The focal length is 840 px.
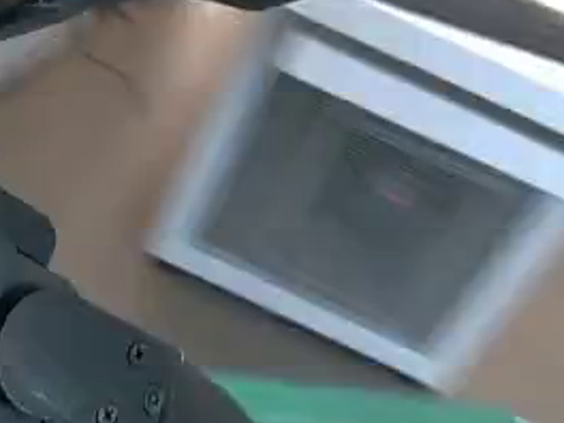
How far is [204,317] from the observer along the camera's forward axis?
154.9 cm

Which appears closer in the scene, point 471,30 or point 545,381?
point 471,30

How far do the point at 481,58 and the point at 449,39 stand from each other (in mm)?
45

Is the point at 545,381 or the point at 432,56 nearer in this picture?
the point at 432,56

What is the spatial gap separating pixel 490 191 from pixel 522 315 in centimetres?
83.8

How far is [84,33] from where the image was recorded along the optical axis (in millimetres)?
2290

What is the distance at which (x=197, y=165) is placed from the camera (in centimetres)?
137.6

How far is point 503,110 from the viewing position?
112.8 cm

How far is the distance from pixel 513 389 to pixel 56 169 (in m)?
1.04

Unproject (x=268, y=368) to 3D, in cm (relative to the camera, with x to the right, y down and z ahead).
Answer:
(-2.8, 27.6, 151.0)

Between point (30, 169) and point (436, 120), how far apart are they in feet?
2.99

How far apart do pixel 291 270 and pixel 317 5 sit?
1.756 ft

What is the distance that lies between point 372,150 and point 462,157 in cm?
12.9

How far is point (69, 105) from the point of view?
1.95 metres

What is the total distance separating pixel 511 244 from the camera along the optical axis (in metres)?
1.33

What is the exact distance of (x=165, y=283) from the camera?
1.58 meters

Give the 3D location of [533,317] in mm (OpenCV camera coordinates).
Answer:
(570, 241, 2052)

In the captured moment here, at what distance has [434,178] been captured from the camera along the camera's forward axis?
1298 millimetres

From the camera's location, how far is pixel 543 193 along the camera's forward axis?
1275 millimetres

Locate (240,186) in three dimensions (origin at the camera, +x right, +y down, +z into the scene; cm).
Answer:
(-7.0, -4.1, 137.7)
